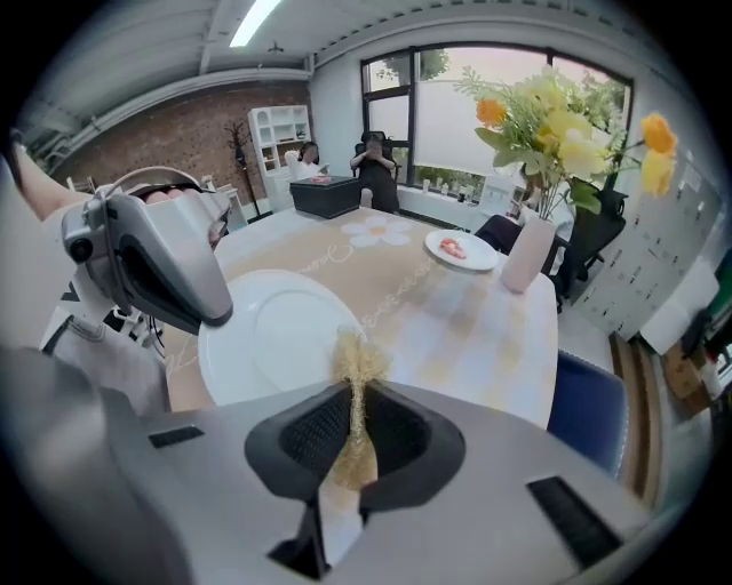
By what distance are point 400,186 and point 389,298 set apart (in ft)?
9.354

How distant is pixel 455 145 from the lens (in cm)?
167.2

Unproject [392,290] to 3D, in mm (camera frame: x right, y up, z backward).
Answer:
(47, 7, -253)

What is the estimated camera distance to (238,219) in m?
2.342

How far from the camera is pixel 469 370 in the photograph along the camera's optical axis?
16.1 cm

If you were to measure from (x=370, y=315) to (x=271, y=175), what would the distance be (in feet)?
10.537

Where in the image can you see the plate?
[281, 337]

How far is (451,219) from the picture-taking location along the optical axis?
6.859 ft

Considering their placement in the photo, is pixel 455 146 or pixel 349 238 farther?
pixel 455 146

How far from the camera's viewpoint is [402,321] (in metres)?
0.214

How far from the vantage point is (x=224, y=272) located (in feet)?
1.039

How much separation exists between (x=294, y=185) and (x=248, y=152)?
298.7 centimetres

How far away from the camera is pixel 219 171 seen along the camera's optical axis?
1891 mm

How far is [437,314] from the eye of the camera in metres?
0.218

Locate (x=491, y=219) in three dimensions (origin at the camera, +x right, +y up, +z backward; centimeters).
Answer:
(96.9, 56.4, -104.7)

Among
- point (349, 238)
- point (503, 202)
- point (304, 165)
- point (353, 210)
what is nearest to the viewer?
point (349, 238)

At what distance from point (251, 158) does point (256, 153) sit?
121 millimetres

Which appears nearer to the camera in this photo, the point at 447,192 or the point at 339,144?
the point at 447,192
